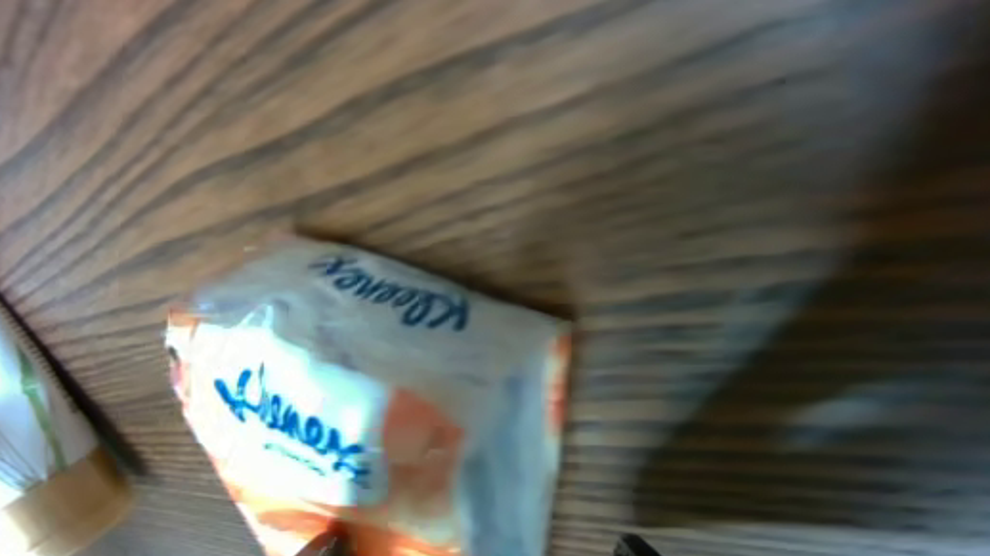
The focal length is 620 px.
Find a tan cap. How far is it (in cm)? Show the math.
Pixel: (79, 505)
Edge pixels: (31, 489), (70, 555)
Size in the image = sqrt((70 - 31)**2 + (555 - 489)**2) = 77 px
Actual size ~ 2.5 cm
Distance from the camera = focal length * actual size / size in the image = 620 * 2.5 / 77 = 20.1 cm
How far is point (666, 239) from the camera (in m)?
0.07
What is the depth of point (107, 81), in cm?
10.8
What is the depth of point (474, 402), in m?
0.08
